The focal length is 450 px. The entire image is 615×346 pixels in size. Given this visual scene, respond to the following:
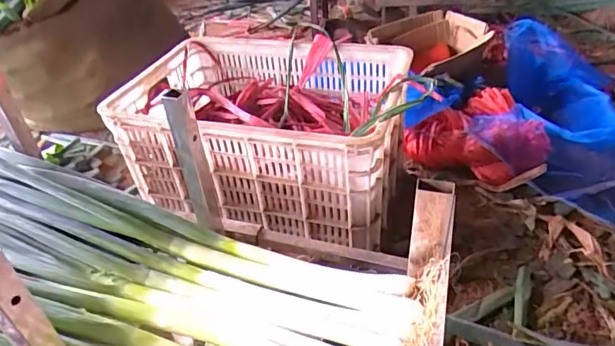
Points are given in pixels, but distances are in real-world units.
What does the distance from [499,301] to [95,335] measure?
62.0 centimetres

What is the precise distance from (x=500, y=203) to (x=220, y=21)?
127.2cm

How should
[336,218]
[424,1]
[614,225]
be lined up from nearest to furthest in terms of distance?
[336,218], [614,225], [424,1]

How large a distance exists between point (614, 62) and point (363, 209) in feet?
3.87

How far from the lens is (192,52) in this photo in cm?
97.3

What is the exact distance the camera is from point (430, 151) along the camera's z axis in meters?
1.05

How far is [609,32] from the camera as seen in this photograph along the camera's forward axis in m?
1.57

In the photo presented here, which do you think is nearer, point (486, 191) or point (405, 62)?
point (405, 62)

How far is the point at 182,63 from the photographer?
0.95 m

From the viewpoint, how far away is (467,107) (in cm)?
116.1

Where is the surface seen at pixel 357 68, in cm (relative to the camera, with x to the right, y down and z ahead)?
(10.2, -21.3, 92.5)

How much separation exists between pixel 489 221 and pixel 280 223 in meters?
0.44

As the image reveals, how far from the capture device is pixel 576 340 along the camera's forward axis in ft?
2.36

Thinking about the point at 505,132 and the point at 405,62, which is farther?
the point at 505,132

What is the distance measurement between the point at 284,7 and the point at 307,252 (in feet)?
3.98

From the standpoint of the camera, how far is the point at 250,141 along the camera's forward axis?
715mm

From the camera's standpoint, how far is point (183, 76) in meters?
0.96

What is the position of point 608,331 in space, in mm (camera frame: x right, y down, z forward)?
(471, 248, 712)

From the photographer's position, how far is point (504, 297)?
2.534ft

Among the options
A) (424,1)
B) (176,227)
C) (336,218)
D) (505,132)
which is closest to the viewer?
(176,227)

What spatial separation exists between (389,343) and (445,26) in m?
1.12

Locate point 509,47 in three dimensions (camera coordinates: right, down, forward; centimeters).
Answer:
(63.9, -39.6, 144.0)

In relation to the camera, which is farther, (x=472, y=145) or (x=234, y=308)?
(x=472, y=145)
